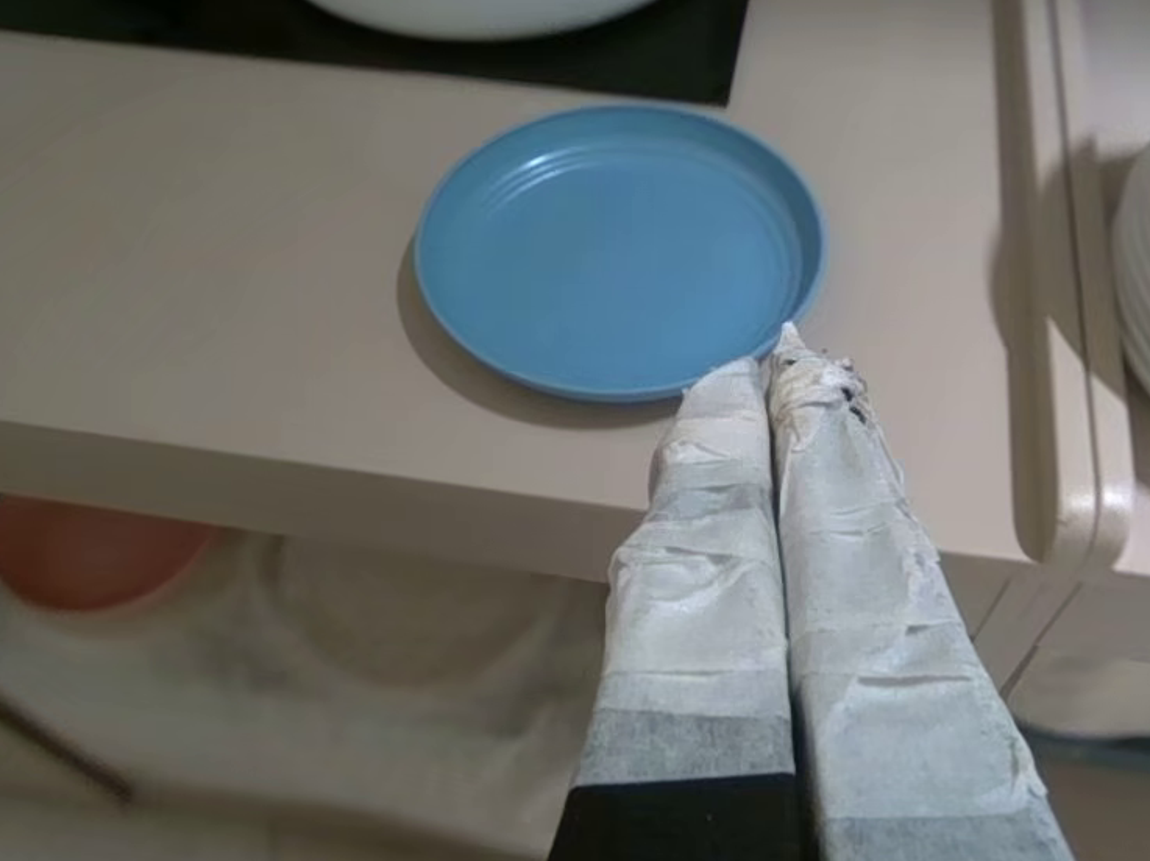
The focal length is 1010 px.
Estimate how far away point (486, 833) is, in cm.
88.9
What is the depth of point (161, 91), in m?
0.562
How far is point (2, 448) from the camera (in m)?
0.458
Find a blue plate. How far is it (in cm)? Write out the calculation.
Position in the image: (621, 233)
Edge pixels: (415, 254), (823, 254)
Apparent size = 823 − 415 = 408 px
Real size ≈ 19.1 cm
Distance = focal length × real size / apparent size = 1010 × 19.1 / 408 = 47.3 cm
